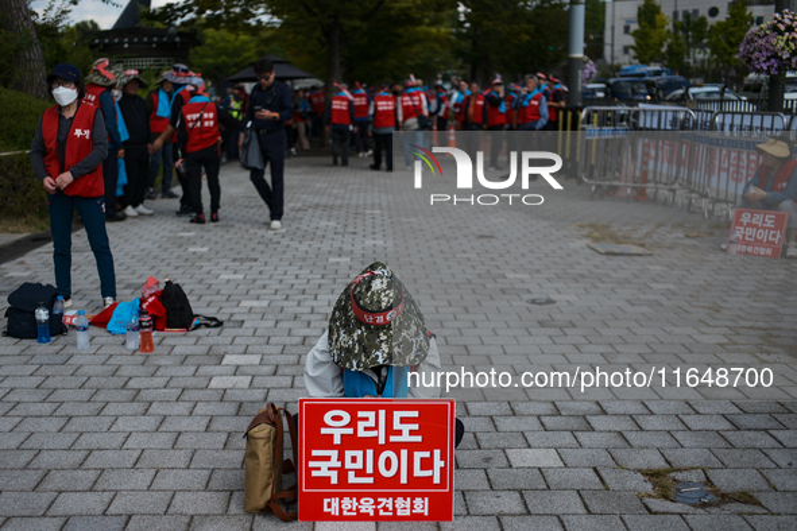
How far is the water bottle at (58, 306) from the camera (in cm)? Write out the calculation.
Edges: (62, 295), (59, 318)
Actual size: about 16.5 cm
Size in the image = sqrt((62 - 59)^2 + (318 - 295)^2) = 23 px
Focal length: about 810 px
Depth = focal length * actual size / size in the image = 810 * 16.5 / 23 = 581.1 cm
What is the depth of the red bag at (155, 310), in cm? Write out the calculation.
Edges: (154, 292), (162, 330)
Actual size: about 29.5 cm
Size in the image = sqrt((162 - 154)^2 + (330 - 292)^2) = 39 px
Depth = focal length * actual size / size in the image = 810 * 29.5 / 39 = 612.7 cm
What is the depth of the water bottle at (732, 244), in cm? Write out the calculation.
Edges: (732, 230), (731, 254)
Actual size: about 27.9 cm
Size in the image = sqrt((732 - 731)^2 + (254 - 230)^2) = 24 px
Depth = focal length * actual size / size in the image = 810 * 27.9 / 24 = 941.6 cm
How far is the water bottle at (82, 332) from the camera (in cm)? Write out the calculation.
Edges: (82, 309), (82, 349)
Actual size: about 28.3 cm
Size in the image = 349 - 309 = 40 px
Depth = focal length * actual size / size in the image = 810 * 28.3 / 40 = 573.1 cm
